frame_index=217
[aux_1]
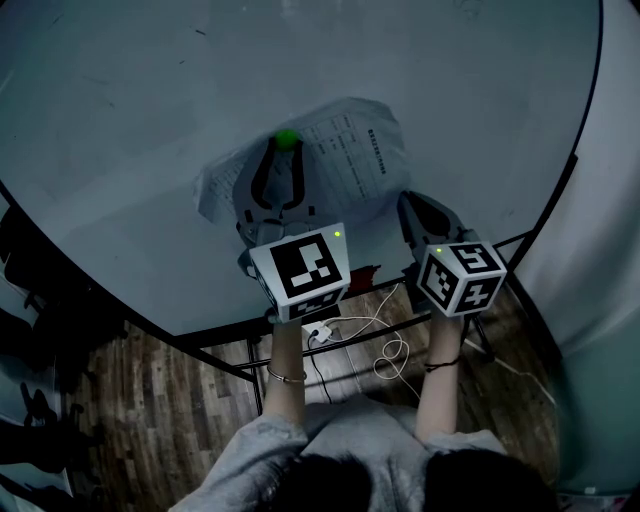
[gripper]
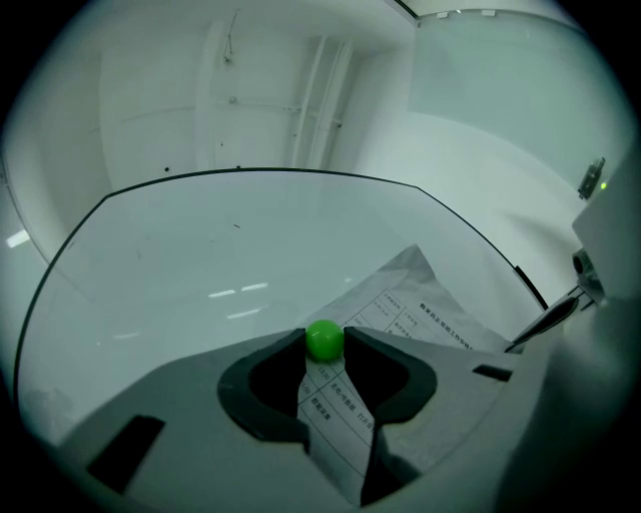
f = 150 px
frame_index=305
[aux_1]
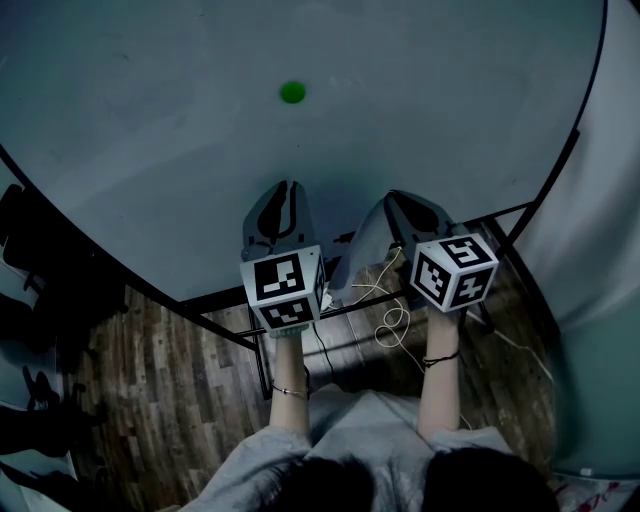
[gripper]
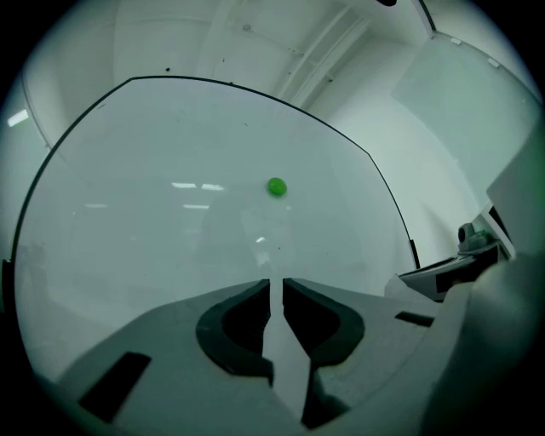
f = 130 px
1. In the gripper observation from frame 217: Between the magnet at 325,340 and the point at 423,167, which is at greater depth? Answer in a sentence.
Between the magnet at 325,340 and the point at 423,167, the more distant from the lens is the point at 423,167.
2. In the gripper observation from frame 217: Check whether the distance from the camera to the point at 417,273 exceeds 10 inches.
no
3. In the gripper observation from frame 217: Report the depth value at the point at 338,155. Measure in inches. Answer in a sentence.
Looking through the camera, the point at 338,155 is about 76.2 inches away.
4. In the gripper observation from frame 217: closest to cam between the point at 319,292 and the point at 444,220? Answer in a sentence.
Out of the point at 319,292 and the point at 444,220, closest to the camera is the point at 319,292.
